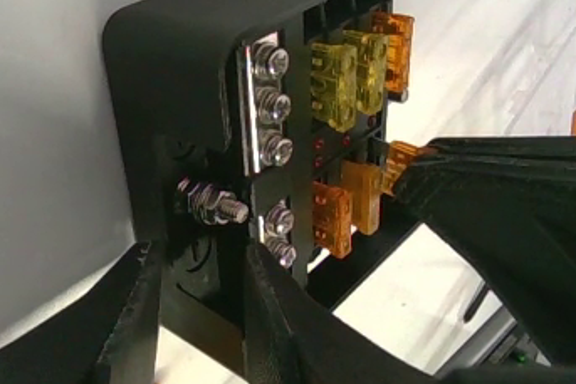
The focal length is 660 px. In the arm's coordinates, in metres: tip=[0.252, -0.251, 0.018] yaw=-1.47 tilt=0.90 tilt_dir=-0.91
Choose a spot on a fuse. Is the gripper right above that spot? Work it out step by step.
Fuse: pixel (329, 200)
Spot straight below the gripper: (175, 249)
Gap right in the picture ≈ 0.031 m
Gap up in the picture ≈ 0.008 m
Picture right, in the arm's axes = (cos(yaw), sin(yaw)) = (cos(-1.47), sin(-1.47)) = (0.101, -0.995)
Picture up, in the arm's axes = (-sin(yaw), cos(yaw)) = (0.995, 0.101)
Move = gap right × picture right + gap up × picture up = 0.031 × (0.101, -0.995) + 0.008 × (0.995, 0.101) = (0.011, -0.030) m
Target = tip + move = (0.252, -0.251) + (0.011, -0.030) = (0.263, -0.281) m
Length of the move = √(0.011² + (-0.030)²) = 0.032 m
Lined up (within 0.02 m)? 0.032 ≥ 0.02, so no
